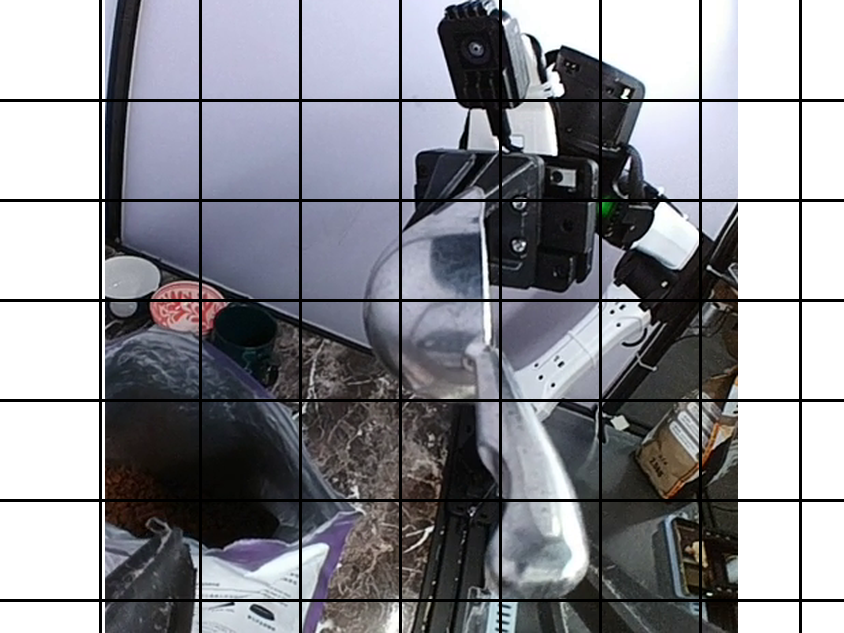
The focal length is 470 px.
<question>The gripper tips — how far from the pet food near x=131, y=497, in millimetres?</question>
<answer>349</answer>
